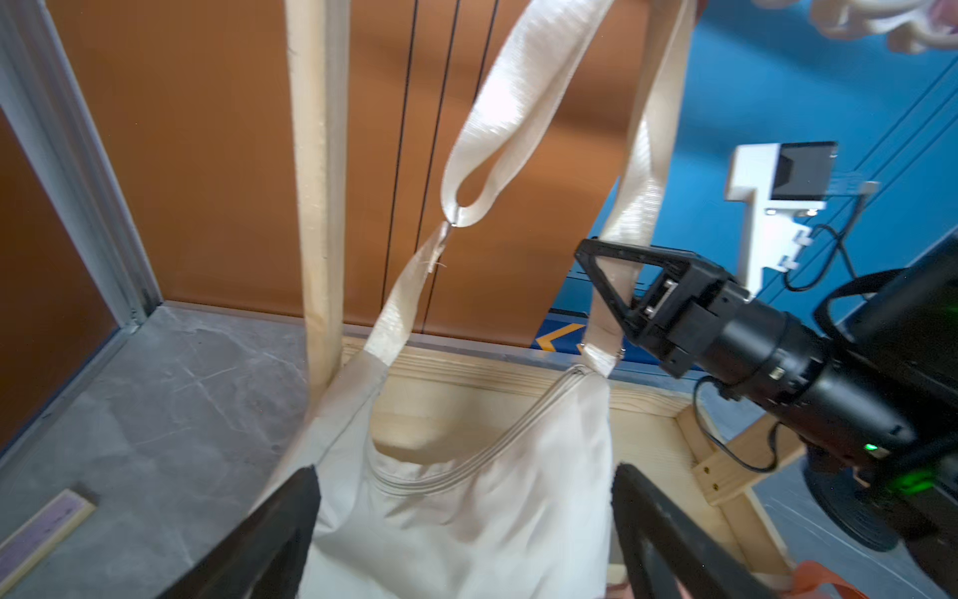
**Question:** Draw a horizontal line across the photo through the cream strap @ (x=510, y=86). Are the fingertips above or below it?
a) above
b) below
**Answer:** b

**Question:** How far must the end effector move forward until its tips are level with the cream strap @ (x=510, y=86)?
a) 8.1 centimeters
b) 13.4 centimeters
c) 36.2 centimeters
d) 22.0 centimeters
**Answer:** b

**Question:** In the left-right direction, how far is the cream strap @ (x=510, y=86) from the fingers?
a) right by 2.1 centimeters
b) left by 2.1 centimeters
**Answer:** a

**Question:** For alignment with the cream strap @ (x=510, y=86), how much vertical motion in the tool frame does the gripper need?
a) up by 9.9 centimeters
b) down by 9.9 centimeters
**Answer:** a

